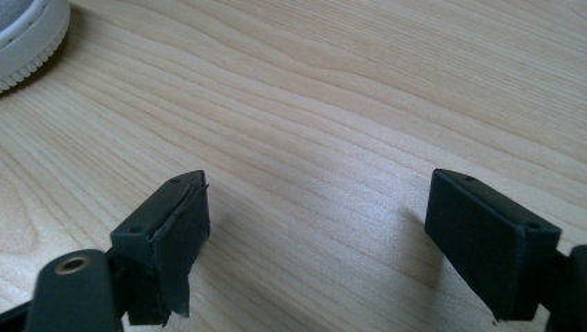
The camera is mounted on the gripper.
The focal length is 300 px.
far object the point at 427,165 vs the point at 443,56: point at 443,56
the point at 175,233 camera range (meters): 0.066
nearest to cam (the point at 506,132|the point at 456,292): point at 456,292
